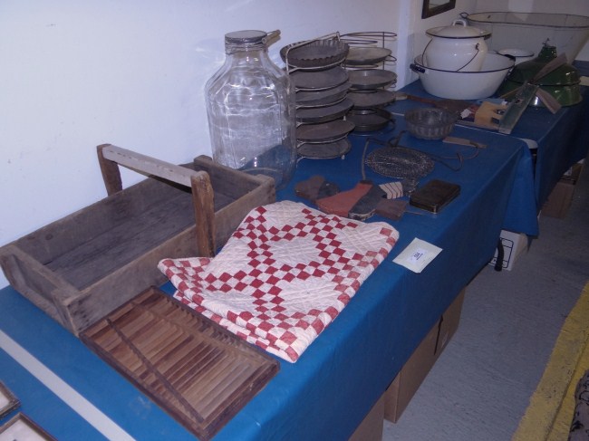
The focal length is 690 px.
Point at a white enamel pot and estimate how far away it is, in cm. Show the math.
Pixel: (465, 79)
Edge pixels: (421, 82), (508, 72)
Apparent size = √((508 − 421)² + (82 − 72)²) = 88 px
True size ≈ 35.4 cm
Distance = focal length × true size / apparent size = 690 × 35.4 / 88 = 277.6 cm
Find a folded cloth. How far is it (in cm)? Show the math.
Pixel: (283, 273)
Edge pixels: (181, 301), (397, 239)
Apparent size = √((397 − 181)² + (301 − 239)²) = 225 px
True size ≈ 55.4 cm
Distance = focal length × true size / apparent size = 690 × 55.4 / 225 = 169.9 cm
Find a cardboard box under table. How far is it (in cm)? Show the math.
Pixel: (421, 361)
Edge pixels: (385, 417), (465, 291)
Apparent size = √((465 − 385)² + (417 − 291)²) = 149 px
True size ≈ 49.7 cm
Distance = focal length × true size / apparent size = 690 × 49.7 / 149 = 230.2 cm
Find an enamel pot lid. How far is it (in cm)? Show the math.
Pixel: (458, 31)
Edge pixels: (426, 31), (490, 32)
Apparent size = √((490 − 426)² + (32 − 31)²) = 64 px
True size ≈ 25.7 cm
Distance = focal length × true size / apparent size = 690 × 25.7 / 64 = 277.1 cm
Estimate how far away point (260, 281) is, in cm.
169.1
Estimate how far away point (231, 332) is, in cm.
157.5
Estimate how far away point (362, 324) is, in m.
1.675
